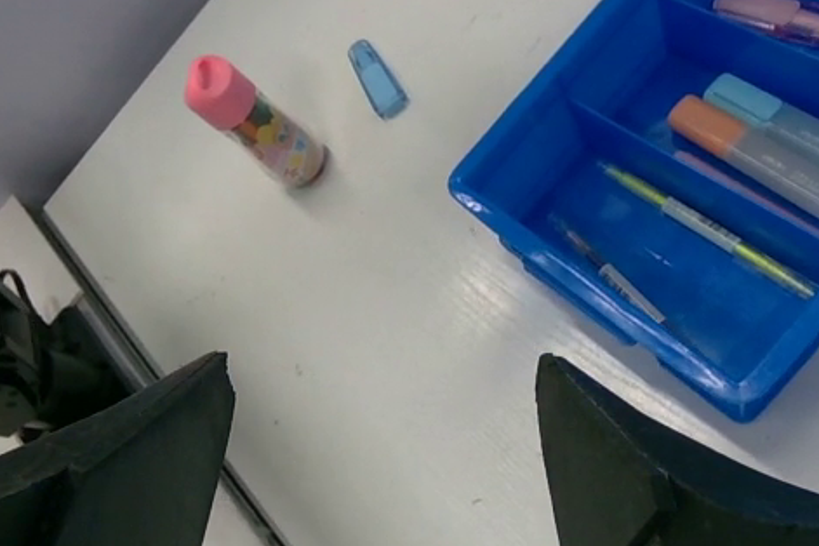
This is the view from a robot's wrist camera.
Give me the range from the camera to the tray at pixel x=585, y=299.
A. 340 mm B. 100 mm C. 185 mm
A.
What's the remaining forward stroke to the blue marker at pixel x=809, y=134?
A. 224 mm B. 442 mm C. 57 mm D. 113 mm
A.
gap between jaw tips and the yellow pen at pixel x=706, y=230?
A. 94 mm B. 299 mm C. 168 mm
B.
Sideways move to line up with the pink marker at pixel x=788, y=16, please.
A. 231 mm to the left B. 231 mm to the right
B.
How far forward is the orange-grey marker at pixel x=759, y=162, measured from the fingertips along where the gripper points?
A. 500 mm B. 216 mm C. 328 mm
B.
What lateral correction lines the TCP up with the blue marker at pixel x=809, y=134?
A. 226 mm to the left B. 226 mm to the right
B.
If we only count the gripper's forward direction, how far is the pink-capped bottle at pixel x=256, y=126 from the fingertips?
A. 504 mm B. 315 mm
B.
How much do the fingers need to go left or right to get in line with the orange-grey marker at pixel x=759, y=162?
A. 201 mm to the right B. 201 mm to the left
A.
